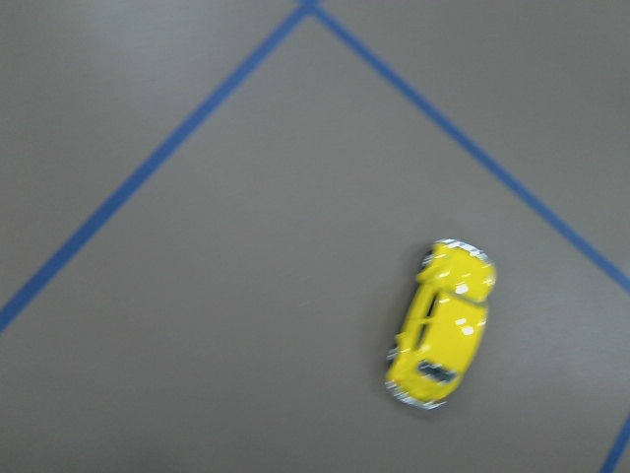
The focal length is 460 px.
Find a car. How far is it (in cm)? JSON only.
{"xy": [429, 359], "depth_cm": 30.6}
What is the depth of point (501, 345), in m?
0.33
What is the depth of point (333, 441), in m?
0.30
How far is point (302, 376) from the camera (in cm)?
30.1
